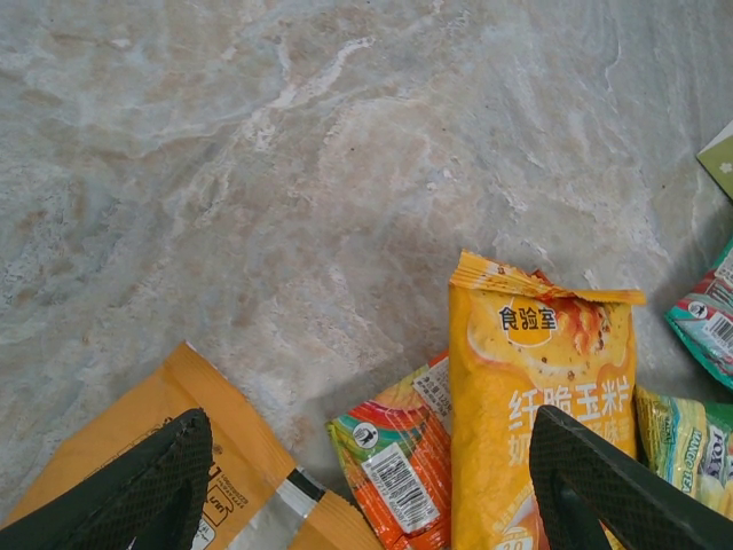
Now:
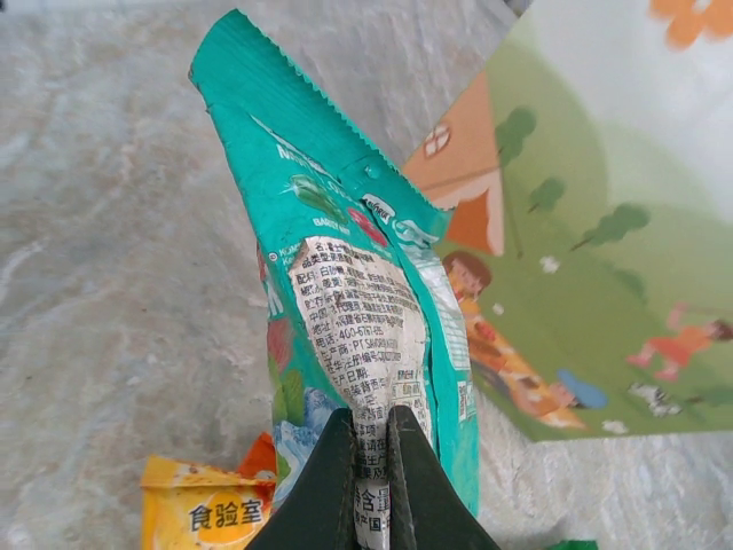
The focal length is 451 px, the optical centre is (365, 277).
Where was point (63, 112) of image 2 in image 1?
out of view
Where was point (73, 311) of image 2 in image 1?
[389, 107]
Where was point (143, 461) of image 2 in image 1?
[434, 256]
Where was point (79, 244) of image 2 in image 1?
[397, 53]
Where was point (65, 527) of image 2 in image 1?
[371, 284]
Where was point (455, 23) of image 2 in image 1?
out of view
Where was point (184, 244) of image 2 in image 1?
[480, 86]
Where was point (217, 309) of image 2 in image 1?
[501, 153]
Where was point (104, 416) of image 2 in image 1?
[407, 205]
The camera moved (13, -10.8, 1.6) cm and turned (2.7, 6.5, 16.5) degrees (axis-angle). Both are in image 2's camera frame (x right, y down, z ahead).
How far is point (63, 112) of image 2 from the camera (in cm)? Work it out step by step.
Same point in image 1: out of view, so can't triangulate
Depth ≈ 32.1 cm
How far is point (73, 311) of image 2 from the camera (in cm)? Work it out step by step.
Same point in image 1: (389, 107)
Lens distortion: small
Without the rotation = (389, 107) rotated by (-2.7, -6.5, -16.5) degrees = (293, 137)
Parallax in x = 293 - 73 = 220 px
Pixels from centre = 293 - 365 = -72 px
Depth = (focal length × move right - pixels from centre × move ahead) / parallax = (451 × 13 - (-72) × 1.6) / 220 = (5863 - (-115.2)) / 220 = 5978.2 / 220 = 27.2 cm
